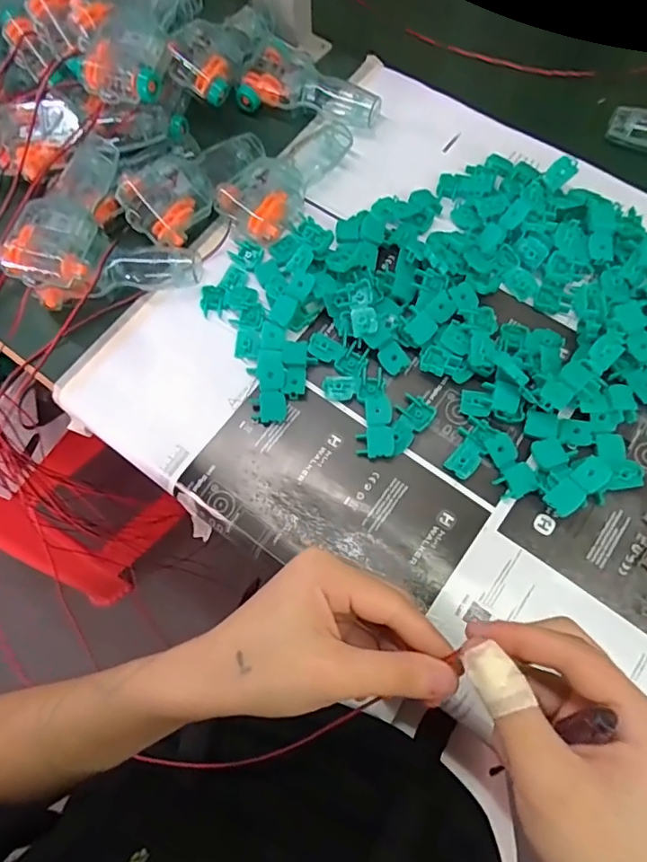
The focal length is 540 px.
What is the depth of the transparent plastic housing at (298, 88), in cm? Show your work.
Opposite edges: (249, 61), (368, 128)
Physical size ≈ 11.8 cm
Apparent size = √((368 - 249)² + (128 - 61)²) = 137 px
Distance = focal length × physical size / apparent size = 540 × 11.8 / 137 = 46.5 cm
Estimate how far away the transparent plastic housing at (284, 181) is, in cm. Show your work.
Opposite edges: (231, 223), (352, 136)
Physical size ≈ 12.0 cm
Apparent size = √((352 - 231)² + (223 - 136)²) = 149 px
Distance = focal length × physical size / apparent size = 540 × 12.0 / 149 = 43.5 cm
